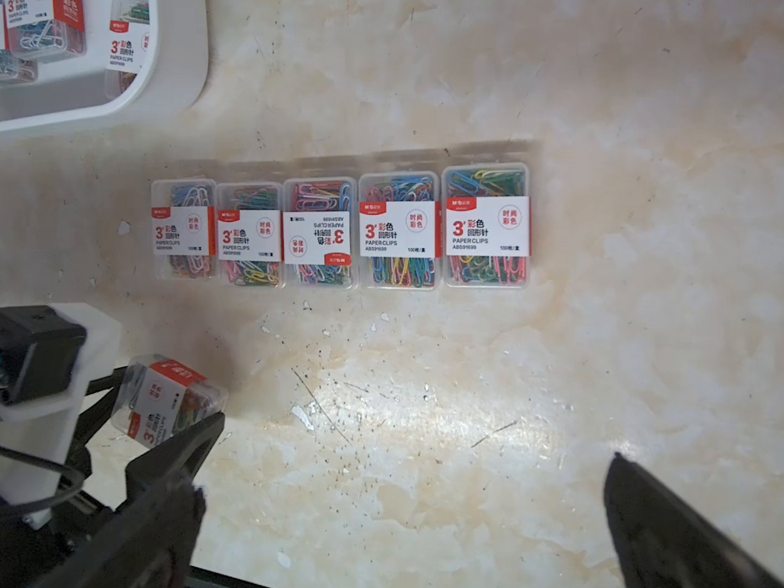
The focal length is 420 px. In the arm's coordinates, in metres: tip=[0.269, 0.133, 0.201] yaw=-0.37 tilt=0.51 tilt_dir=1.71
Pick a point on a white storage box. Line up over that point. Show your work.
White storage box: at (178, 44)
Spot straight below the gripper: (481, 327)
Gap right in the picture ≈ -0.191 m
Gap up in the picture ≈ 0.171 m
Picture right, in the arm's axes = (cos(yaw), sin(yaw)) = (cos(-0.37), sin(-0.37)) = (0.932, -0.362)
Picture up, in the arm's axes = (-sin(yaw), cos(yaw)) = (0.362, 0.932)
Move = gap right × picture right + gap up × picture up = -0.191 × (0.932, -0.362) + 0.171 × (0.362, 0.932) = (-0.116, 0.229) m
Goal = tip + move = (0.269, 0.133) + (-0.116, 0.229) = (0.153, 0.362) m
Length of the move = √((-0.116)² + 0.229²) = 0.257 m
Lined up already (within 0.02 m)? 0.257 ≥ 0.02, so no
